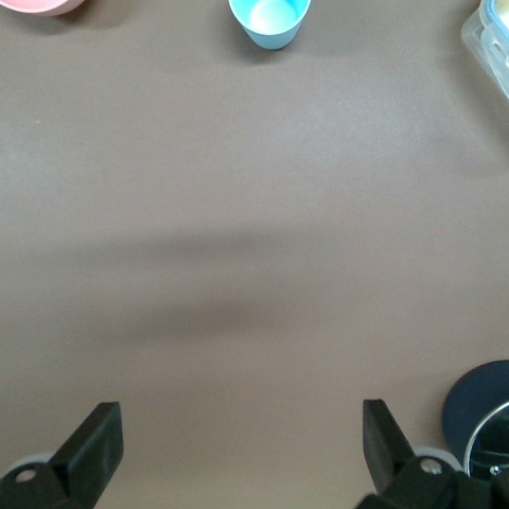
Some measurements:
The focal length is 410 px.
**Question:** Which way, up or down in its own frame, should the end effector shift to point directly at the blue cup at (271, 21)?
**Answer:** up

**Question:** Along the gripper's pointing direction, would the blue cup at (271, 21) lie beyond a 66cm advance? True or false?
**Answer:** false

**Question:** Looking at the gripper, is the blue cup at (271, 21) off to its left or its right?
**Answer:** right

